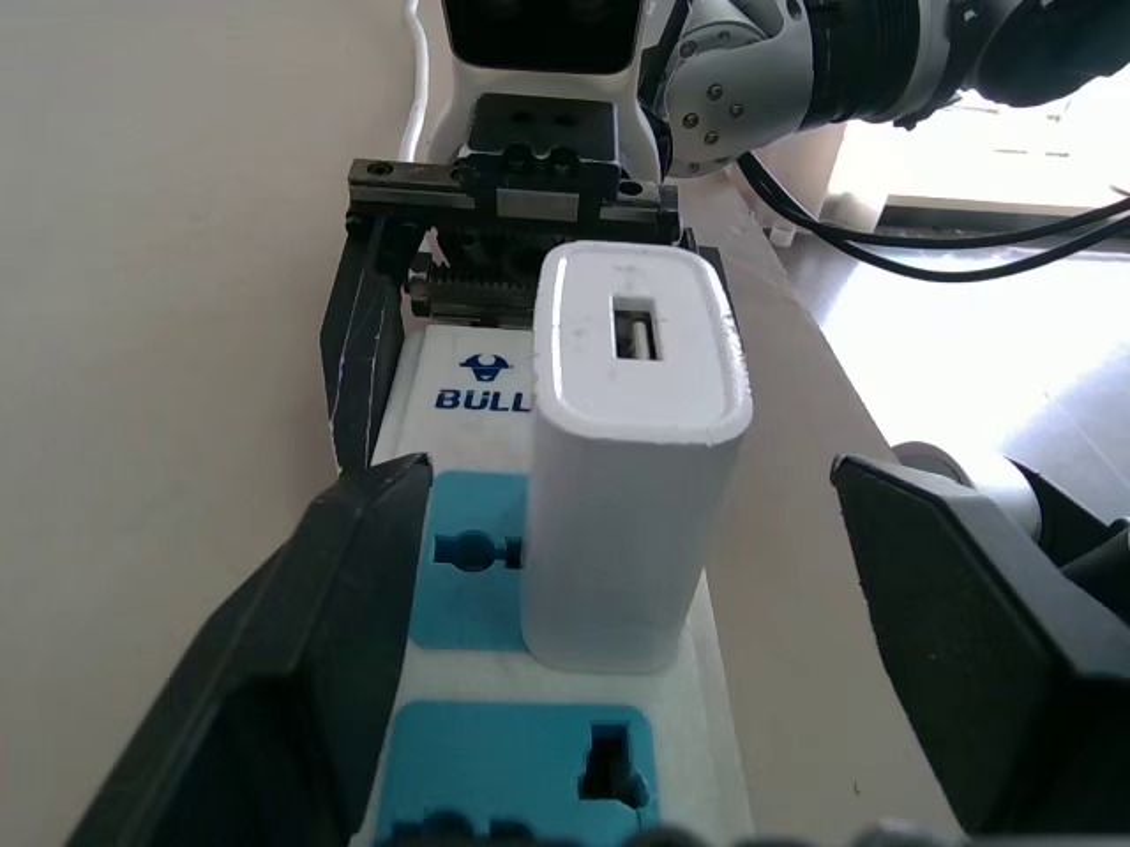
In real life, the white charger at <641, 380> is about 61 millimeters long.
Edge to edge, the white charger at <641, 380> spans 22 millimeters.
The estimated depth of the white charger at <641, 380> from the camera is 78 millimeters.
